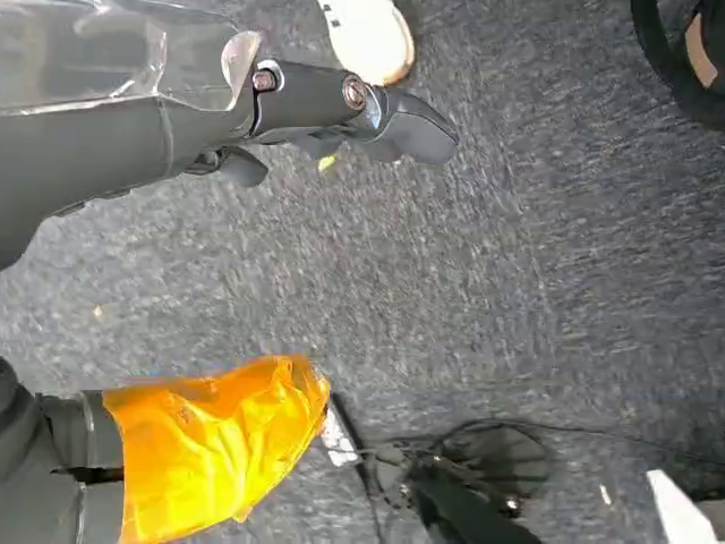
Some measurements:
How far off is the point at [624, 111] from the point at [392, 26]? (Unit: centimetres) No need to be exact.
Approximately 34 centimetres.

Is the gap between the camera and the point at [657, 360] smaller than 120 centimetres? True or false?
True

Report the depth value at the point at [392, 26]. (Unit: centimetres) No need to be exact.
Roughly 72 centimetres.

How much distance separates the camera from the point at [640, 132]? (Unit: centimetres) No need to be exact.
I'd estimate 64 centimetres.

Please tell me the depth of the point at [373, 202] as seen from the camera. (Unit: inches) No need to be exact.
Around 29 inches.

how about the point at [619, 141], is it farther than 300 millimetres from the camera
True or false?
True

